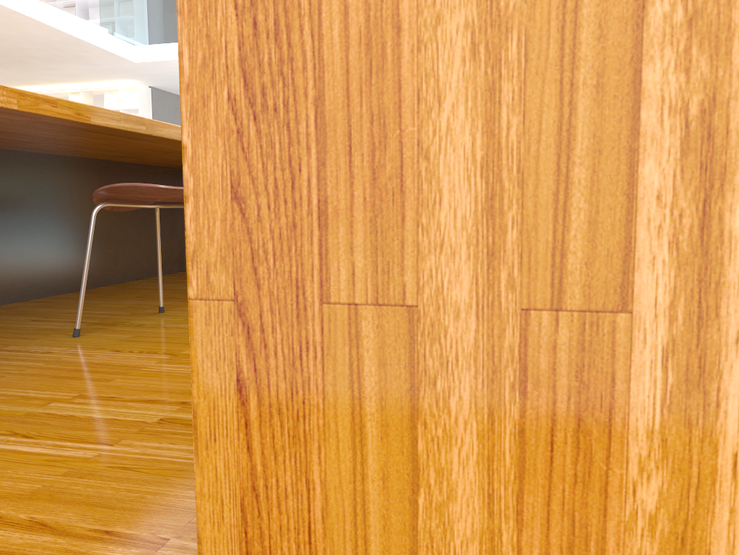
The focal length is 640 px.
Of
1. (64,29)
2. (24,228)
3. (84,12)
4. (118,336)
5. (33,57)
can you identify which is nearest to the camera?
(118,336)

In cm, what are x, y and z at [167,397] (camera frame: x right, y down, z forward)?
(-36, 22, 115)

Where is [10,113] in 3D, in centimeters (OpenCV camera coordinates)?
(-82, -38, 147)

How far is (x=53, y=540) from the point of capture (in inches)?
25.8

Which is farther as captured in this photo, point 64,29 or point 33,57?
point 33,57

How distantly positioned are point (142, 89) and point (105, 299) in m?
8.75

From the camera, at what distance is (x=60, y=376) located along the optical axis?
131 centimetres

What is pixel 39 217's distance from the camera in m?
2.46

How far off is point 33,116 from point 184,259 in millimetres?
2005

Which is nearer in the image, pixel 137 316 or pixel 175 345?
pixel 175 345

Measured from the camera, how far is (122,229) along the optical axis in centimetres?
296

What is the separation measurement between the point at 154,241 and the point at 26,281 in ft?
2.82

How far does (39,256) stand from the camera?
8.08 feet

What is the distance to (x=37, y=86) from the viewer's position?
10340 millimetres

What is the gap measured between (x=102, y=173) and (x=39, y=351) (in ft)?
4.84

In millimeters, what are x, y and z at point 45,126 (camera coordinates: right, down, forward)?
(-854, -399, 1688)

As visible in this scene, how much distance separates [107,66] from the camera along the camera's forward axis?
893cm

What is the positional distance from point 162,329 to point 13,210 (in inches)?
38.2

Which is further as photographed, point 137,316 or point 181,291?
point 181,291

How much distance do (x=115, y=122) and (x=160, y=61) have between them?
7639mm

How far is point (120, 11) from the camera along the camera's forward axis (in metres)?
8.83

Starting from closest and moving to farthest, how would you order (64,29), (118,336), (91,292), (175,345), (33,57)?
1. (175,345)
2. (118,336)
3. (91,292)
4. (64,29)
5. (33,57)

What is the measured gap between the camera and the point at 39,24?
7311 mm
